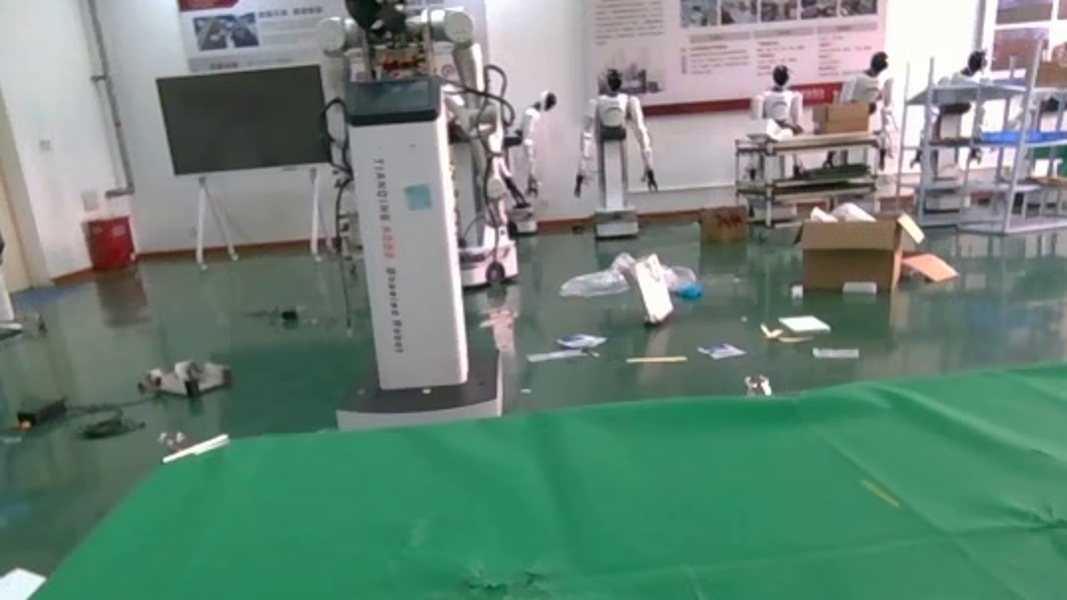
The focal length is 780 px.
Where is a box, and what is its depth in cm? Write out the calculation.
Position in the image: (831, 118)
Edge pixels: (813, 119), (869, 116)
Span in pixels = √((869 − 813)² + (119 − 116)²) = 56 px
Physical span ≈ 39.5 cm
Depth = focal length × physical span ÷ span in pixels = 780 × 39.5 ÷ 56 = 550.2 cm
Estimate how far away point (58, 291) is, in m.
6.219
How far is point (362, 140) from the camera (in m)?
2.269
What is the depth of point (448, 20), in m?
3.052
